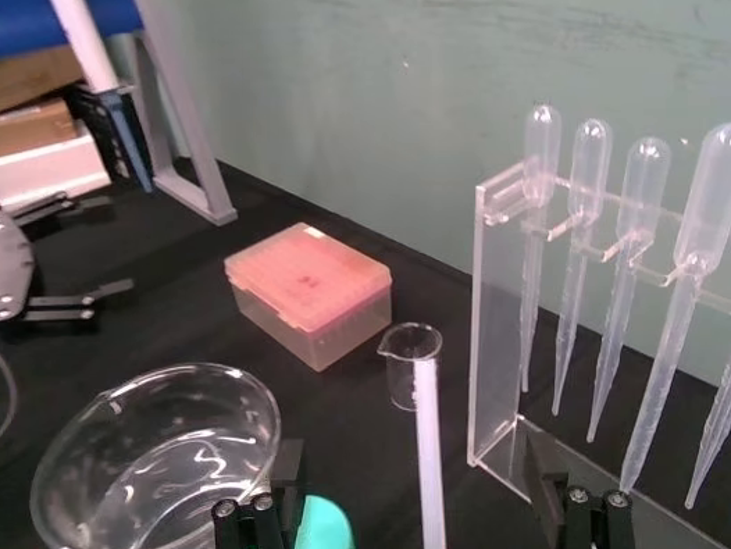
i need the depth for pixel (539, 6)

23.9 in

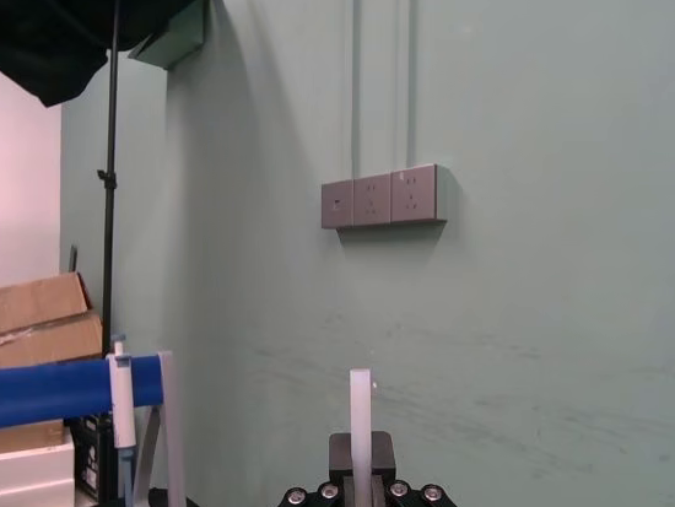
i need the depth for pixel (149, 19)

46.8 in

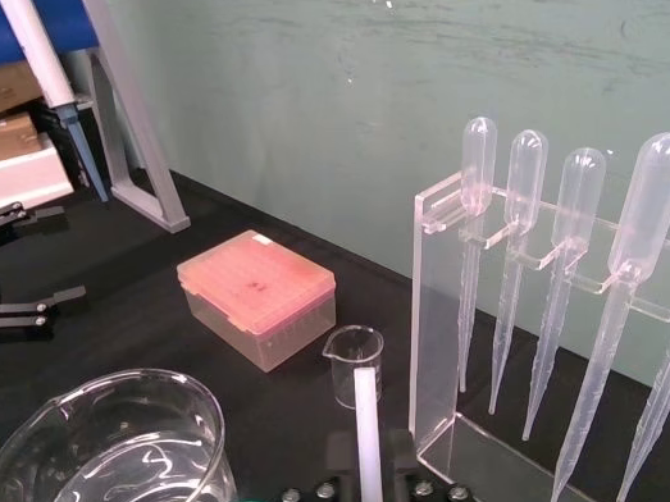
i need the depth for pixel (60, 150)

63.9 in

